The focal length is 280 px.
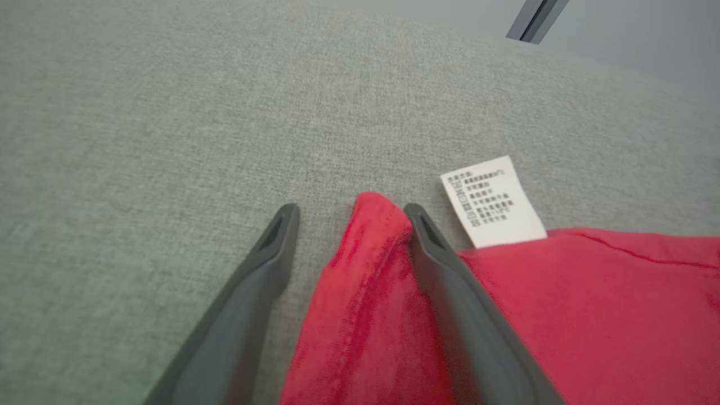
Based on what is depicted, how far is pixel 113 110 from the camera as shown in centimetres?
11.9

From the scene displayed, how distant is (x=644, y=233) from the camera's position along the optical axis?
10.8 centimetres

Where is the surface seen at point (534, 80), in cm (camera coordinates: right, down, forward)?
(11.6, -7.6, 18.0)

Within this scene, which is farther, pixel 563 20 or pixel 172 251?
pixel 563 20

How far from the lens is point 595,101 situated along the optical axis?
0.577 feet

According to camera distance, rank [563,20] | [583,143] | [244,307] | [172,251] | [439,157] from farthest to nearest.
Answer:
[563,20] → [583,143] → [439,157] → [172,251] → [244,307]

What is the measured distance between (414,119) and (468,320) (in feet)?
0.33

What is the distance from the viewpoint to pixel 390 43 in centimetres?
18.5

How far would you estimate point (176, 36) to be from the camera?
0.16 m

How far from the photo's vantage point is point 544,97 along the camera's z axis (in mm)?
169

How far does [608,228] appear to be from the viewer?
0.12 meters

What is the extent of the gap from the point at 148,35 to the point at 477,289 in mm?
214

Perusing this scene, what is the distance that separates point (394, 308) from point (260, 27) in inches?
7.37

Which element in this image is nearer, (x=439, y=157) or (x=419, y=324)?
(x=419, y=324)

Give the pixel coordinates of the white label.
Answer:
(493,202)

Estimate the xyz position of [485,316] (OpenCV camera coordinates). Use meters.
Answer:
(0.030, 0.028, 0.064)

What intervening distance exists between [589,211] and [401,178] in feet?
0.28

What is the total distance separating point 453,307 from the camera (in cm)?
6.8

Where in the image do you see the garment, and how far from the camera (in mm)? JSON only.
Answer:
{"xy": [590, 315], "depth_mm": 88}
